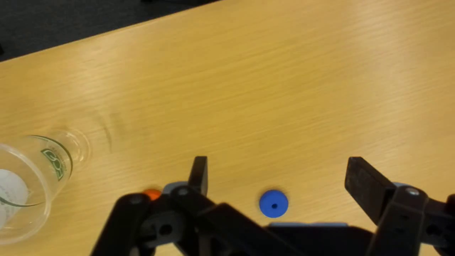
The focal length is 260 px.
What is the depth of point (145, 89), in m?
0.304
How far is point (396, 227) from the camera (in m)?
0.086
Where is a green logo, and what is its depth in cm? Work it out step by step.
Position in the image: (51, 155)
Edges: (46, 148), (63, 175)
Span in pixels = √((63 − 46)² + (175 − 148)²) = 32 px
Physical span ≈ 2.9 cm
Depth = focal length × physical span ÷ span in pixels = 260 × 2.9 ÷ 32 = 23.6 cm
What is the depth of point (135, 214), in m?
0.098
